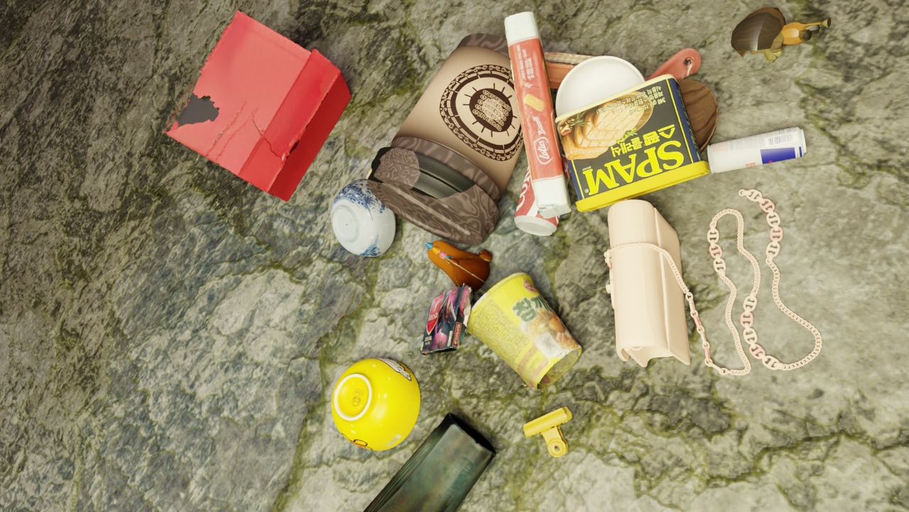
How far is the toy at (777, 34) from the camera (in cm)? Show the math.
Edges: (731, 44), (830, 19)
Real size ≈ 11.3 cm
Size in pixels = √((830 - 731)² + (44 - 19)²) = 102 px
Focal length ≈ 650 px
Distance from the camera = focal length × real size / size in pixels = 650 × 11.3 / 102 = 72.0 cm
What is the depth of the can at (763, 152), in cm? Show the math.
Edges: (707, 159), (805, 140)
Real size ≈ 10.8 cm
Size in pixels = √((805 - 707)² + (159 - 140)²) = 100 px
Distance from the camera = focal length × real size / size in pixels = 650 × 10.8 / 100 = 70.2 cm
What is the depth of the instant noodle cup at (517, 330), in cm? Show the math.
Edges: (487, 291), (567, 371)
Real size ≈ 12.8 cm
Size in pixels = √((567 - 487)² + (371 - 291)²) = 113 px
Distance from the camera = focal length × real size / size in pixels = 650 × 12.8 / 113 = 73.6 cm
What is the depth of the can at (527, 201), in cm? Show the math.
Edges: (528, 170), (528, 233)
Real size ≈ 7.8 cm
Size in pixels = 233 - 170 = 63 px
Distance from the camera = focal length × real size / size in pixels = 650 × 7.8 / 63 = 80.5 cm
